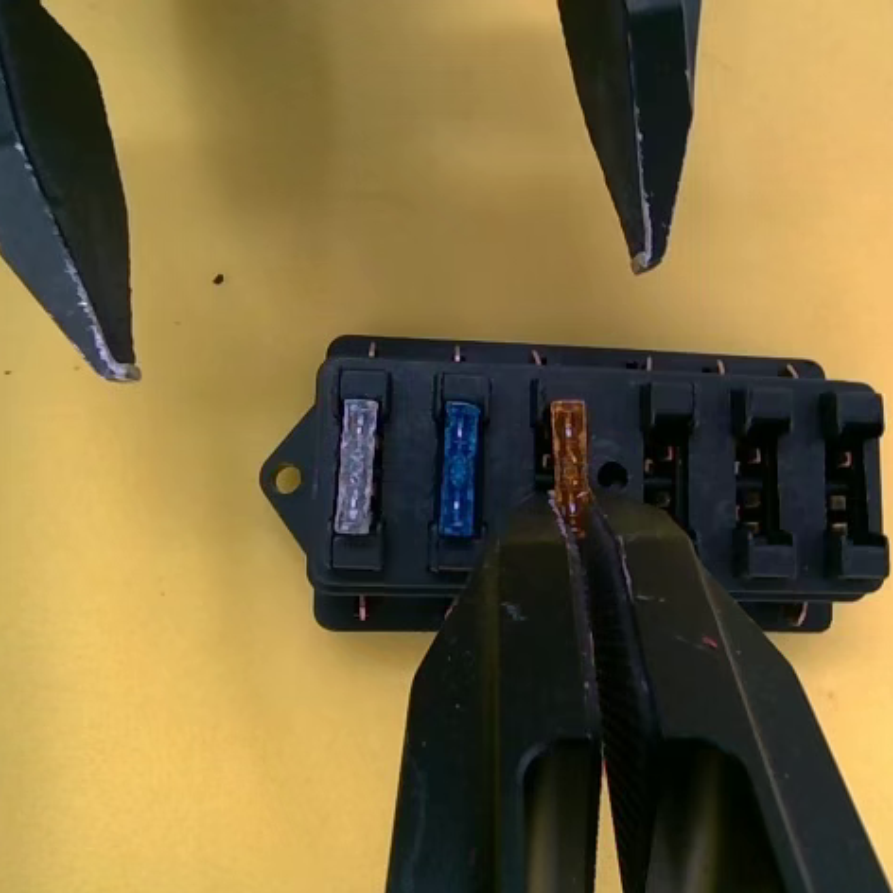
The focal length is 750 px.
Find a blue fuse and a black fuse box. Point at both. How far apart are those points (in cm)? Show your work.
Blue fuse: pixel (460, 466), depth ≈ 11.1 cm
Black fuse box: pixel (761, 498), depth ≈ 12.1 cm
Gap across the image ≈ 4.8 cm
Depth gap = 12.1 − 11.1 = 1.0 cm
Distance = √(gap across the image² + depth gap²) = √(4.8² + 1.0²) = 4.9 cm
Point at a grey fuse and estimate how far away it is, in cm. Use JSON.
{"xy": [356, 466], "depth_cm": 10.9}
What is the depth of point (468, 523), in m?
0.11
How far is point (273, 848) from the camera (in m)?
0.12
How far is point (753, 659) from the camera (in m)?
0.07
